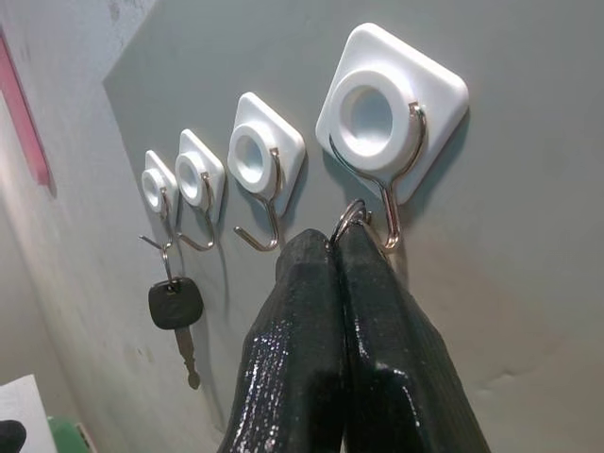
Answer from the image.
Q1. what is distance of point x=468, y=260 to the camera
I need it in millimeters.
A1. 102 mm.

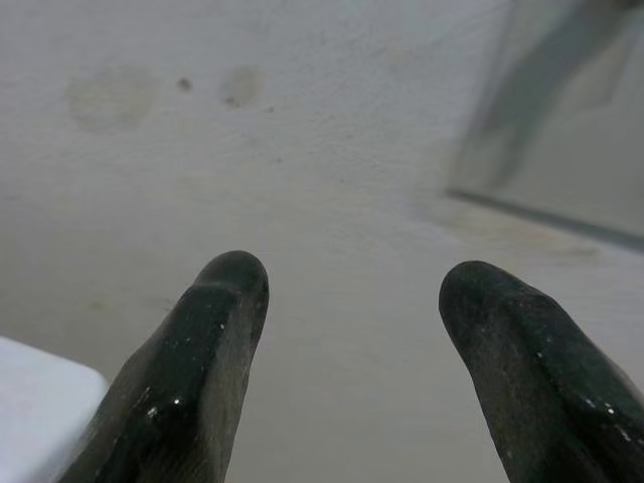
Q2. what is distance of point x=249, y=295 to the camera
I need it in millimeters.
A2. 85 mm.

